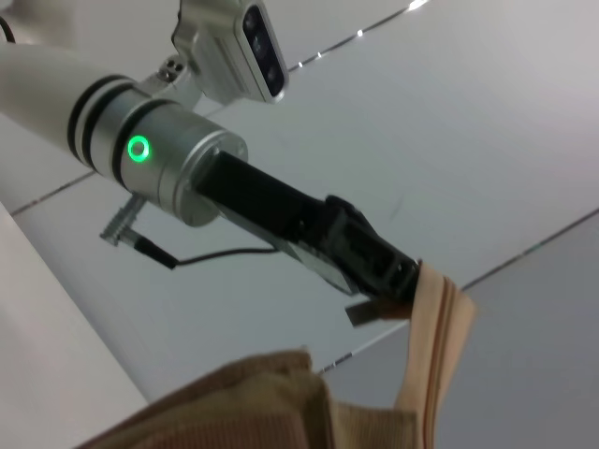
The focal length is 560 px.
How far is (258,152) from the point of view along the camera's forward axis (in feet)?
2.387

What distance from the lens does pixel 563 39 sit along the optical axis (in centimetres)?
77.4

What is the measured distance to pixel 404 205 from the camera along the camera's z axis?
79.4cm

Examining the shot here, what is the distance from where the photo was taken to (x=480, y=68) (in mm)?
761

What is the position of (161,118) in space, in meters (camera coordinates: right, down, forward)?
(-0.068, -0.051, 0.268)

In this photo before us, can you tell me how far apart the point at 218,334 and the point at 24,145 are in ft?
1.124

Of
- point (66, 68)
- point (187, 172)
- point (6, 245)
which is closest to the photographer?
point (187, 172)

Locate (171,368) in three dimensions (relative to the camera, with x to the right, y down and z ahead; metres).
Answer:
(-0.185, 0.197, 0.788)

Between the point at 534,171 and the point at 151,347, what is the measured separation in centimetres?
59.4

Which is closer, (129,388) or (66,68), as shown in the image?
(66,68)

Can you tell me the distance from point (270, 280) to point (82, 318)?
0.241m

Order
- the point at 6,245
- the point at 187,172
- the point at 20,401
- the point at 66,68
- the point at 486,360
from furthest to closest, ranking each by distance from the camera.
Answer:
1. the point at 486,360
2. the point at 6,245
3. the point at 20,401
4. the point at 66,68
5. the point at 187,172

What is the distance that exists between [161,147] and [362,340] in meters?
0.638

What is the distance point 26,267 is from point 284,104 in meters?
0.354

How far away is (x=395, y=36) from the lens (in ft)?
2.376

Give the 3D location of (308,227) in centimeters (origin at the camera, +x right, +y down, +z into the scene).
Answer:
(0.1, 0.1, 22.8)

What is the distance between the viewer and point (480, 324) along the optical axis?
0.744 metres

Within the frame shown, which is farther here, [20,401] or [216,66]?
[20,401]

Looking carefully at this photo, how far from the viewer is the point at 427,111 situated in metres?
0.763

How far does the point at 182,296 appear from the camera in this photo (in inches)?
29.98

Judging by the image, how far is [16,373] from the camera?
47.4 centimetres

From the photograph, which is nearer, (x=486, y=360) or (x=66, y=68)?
(x=66, y=68)

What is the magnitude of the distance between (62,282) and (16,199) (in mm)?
117
